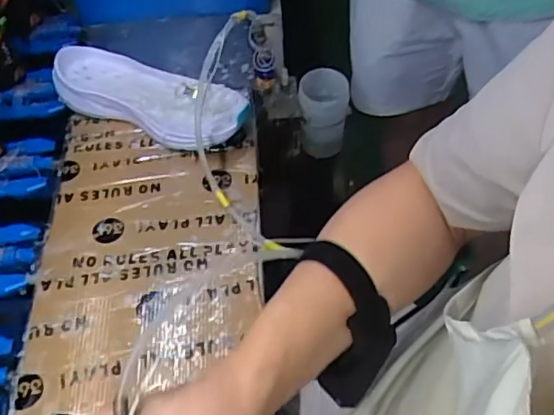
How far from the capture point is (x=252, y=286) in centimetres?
57.8

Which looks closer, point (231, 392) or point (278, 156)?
point (231, 392)

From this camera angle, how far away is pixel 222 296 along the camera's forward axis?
0.572 metres

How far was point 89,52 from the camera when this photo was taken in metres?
0.763

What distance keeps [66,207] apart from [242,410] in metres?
0.418

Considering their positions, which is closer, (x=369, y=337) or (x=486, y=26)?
(x=369, y=337)

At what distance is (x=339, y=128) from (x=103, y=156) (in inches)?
14.22

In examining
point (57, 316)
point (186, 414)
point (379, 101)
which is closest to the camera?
point (186, 414)

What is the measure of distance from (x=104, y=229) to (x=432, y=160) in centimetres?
38.3

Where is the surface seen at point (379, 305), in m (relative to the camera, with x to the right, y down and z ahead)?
(0.073, 0.069, 0.398)

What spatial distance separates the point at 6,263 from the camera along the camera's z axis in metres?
0.655

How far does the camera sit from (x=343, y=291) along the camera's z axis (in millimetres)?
380

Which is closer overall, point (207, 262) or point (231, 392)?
point (231, 392)

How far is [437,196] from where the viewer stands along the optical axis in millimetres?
411

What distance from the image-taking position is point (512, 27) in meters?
0.735

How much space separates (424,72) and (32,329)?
2.318 ft

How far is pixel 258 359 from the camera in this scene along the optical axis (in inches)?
13.29

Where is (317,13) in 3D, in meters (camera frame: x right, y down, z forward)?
(0.062, -0.302, 0.877)

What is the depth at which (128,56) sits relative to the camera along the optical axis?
76.6cm

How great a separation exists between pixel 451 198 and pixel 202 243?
0.301 meters

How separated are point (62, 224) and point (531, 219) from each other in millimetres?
515

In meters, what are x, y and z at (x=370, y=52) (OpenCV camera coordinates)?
(0.149, -0.248, 0.904)

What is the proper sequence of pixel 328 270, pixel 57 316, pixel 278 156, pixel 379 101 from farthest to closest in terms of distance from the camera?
pixel 379 101, pixel 278 156, pixel 57 316, pixel 328 270
